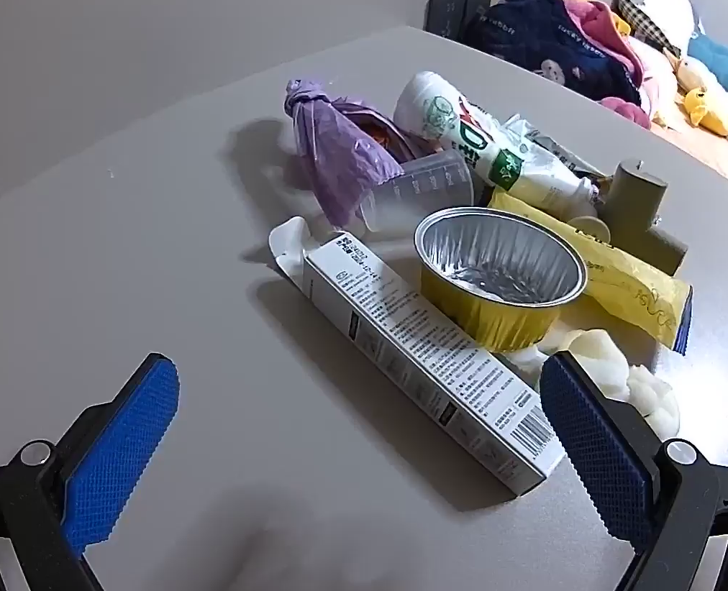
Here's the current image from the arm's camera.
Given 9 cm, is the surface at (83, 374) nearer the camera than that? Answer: no
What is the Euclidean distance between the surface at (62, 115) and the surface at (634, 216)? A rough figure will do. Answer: 40 cm
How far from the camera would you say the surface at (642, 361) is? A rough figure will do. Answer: 21 cm
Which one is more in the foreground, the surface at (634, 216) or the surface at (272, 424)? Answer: the surface at (272, 424)
